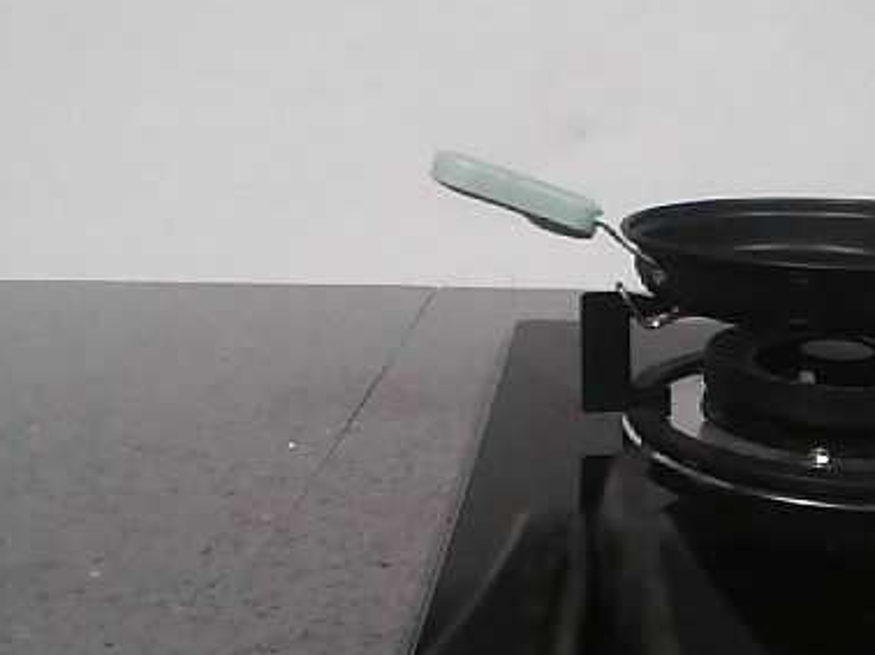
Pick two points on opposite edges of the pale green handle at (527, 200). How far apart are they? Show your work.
Physical span ≈ 6.6 cm
Edges: (431, 167), (604, 226)
Span in pixels = √((604 - 431)² + (226 - 167)²) = 183 px
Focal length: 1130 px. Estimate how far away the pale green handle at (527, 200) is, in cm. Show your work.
Depth = focal length · physical span / span in pixels = 1130 · 6.6 / 183 = 40.8 cm
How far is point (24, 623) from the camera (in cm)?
33.2
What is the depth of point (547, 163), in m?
0.721
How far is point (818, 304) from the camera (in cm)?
38.2
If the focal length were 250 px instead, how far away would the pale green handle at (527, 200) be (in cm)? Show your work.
Depth = focal length · physical span / span in pixels = 250 · 6.6 / 183 = 9.0 cm
